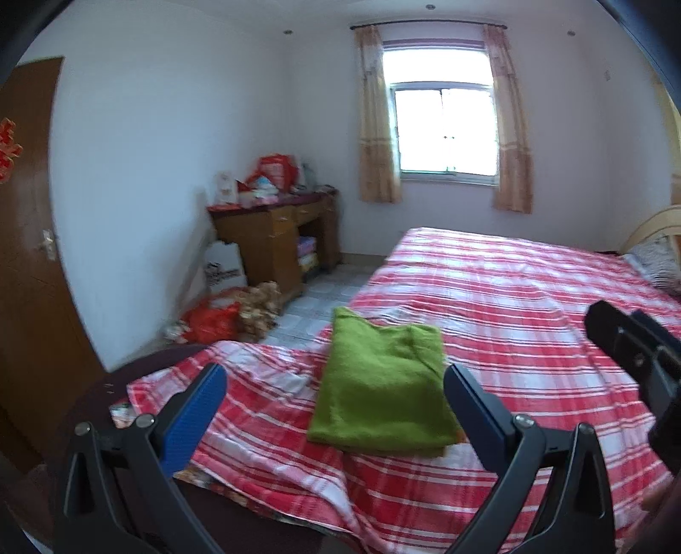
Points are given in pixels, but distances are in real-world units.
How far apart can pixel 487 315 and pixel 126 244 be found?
1.781 meters

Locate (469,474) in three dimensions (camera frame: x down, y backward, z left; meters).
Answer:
(0.247, -0.249, -0.184)

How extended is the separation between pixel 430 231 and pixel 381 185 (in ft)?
3.215

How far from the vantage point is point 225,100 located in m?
1.608

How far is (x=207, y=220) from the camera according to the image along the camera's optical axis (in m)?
1.773

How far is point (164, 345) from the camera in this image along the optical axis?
4.929 feet

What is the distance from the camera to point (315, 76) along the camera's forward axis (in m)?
2.057

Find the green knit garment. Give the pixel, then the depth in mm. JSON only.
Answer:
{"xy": [383, 388], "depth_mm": 346}

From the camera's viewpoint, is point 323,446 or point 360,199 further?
point 360,199

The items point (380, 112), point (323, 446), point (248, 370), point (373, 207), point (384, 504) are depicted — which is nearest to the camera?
point (384, 504)

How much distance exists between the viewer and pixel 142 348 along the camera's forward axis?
136.0cm

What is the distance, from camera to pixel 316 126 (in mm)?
2297

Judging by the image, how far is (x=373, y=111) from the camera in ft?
6.410

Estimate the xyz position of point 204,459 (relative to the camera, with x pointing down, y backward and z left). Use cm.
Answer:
(23.2, -27.0, 17.6)

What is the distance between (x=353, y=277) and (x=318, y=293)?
1.447ft

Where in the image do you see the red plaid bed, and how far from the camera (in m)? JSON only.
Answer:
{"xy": [532, 298], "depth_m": 0.626}

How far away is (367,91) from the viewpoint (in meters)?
1.883

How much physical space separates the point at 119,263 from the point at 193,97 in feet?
4.275

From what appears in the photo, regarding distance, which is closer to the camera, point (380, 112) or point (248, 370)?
point (248, 370)
